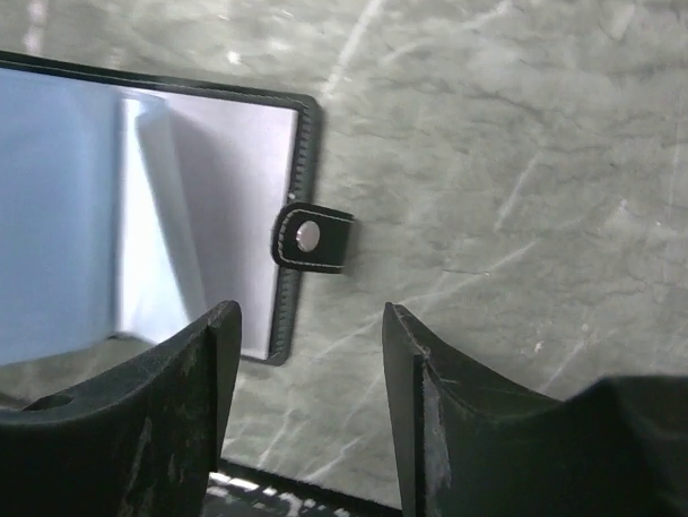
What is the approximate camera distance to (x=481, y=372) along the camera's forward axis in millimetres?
93

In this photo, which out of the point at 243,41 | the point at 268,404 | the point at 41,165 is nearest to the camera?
the point at 41,165

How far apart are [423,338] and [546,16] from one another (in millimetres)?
120

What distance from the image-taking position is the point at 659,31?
6.21 inches

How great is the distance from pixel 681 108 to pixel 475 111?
0.065 m

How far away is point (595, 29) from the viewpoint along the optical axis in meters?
0.160

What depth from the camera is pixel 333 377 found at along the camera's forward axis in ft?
0.643

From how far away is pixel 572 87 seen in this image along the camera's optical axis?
0.539 feet

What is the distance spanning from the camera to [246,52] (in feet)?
0.586

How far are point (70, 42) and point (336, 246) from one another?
0.443 feet

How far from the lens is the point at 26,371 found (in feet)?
0.720

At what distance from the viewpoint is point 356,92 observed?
0.575 feet

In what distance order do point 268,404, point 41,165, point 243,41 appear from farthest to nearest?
1. point 268,404
2. point 243,41
3. point 41,165

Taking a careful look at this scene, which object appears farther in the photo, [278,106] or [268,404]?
[268,404]

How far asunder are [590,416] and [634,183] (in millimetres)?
155

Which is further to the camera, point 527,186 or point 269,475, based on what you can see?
point 269,475

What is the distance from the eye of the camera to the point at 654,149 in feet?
0.538

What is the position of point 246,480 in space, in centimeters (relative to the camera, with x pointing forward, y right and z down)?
(21.1, -4.2, 9.6)

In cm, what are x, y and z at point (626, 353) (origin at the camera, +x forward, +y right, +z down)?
(17.7, 10.1, 3.4)

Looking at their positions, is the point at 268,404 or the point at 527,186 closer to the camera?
the point at 527,186

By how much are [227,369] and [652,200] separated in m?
0.148

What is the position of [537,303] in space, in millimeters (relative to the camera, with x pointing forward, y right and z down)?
(179, 70, 16)

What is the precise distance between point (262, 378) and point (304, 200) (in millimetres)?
76
